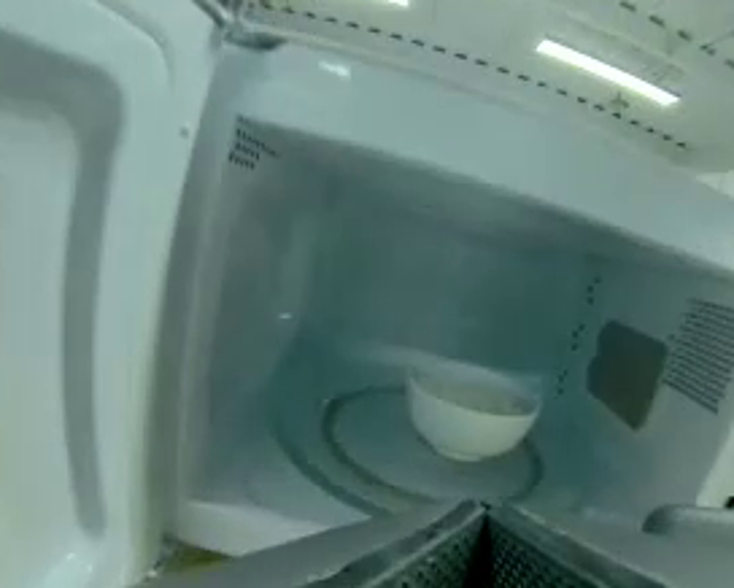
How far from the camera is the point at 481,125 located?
5.96 inches

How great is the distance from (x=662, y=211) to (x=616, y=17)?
3.097 meters

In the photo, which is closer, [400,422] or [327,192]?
[400,422]

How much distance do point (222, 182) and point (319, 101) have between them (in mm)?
50

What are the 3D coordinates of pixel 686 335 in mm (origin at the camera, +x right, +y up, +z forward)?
(218, -29, 222)

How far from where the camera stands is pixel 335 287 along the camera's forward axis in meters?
0.435

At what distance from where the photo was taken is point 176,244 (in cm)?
15.8

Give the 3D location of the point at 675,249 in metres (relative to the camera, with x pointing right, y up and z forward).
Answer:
(0.142, 0.023, 0.153)

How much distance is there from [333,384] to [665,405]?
26.8 centimetres

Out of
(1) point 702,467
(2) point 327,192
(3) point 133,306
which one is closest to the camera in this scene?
(3) point 133,306

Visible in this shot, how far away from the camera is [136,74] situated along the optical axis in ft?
0.360

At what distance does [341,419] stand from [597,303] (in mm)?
272

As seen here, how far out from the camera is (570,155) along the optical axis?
0.149 m

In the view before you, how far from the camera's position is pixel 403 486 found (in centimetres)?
23.7

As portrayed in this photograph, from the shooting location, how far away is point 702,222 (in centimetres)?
14.7

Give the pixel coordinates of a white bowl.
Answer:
[476, 414]

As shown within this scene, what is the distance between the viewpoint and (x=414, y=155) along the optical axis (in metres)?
0.158

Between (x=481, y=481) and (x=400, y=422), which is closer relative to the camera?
(x=481, y=481)
